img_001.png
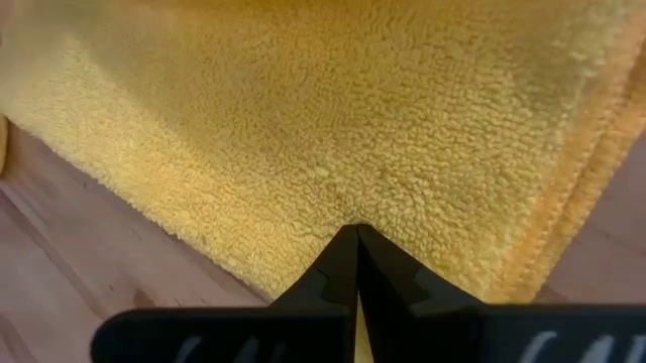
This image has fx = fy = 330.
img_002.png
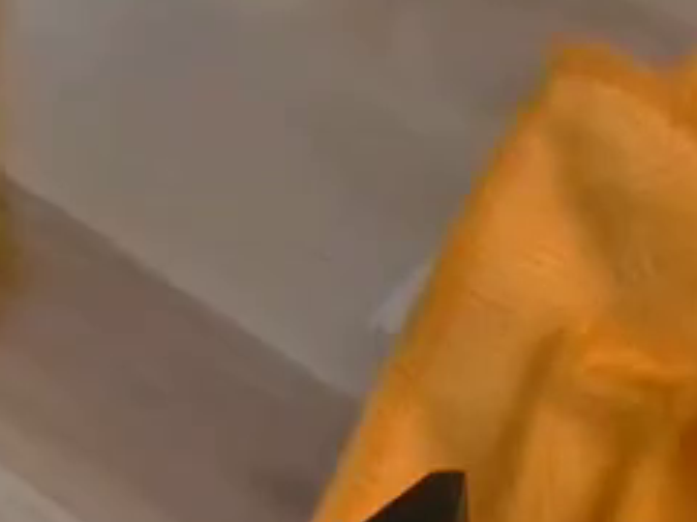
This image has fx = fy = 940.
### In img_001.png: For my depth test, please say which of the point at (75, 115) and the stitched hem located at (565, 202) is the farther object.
The point at (75, 115)

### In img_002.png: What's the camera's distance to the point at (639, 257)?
~13.1 cm

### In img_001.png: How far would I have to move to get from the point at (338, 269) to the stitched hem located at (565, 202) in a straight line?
~6.0 cm

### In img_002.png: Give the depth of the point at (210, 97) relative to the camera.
~16.1 cm

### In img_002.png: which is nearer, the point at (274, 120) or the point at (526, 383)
The point at (526, 383)

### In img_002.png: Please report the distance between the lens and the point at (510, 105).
~14.3 cm

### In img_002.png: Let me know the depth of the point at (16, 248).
~17.2 cm

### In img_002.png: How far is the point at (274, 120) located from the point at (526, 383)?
~5.9 cm

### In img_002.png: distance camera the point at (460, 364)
~13.9 cm

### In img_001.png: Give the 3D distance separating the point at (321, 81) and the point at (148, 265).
~12.4 cm

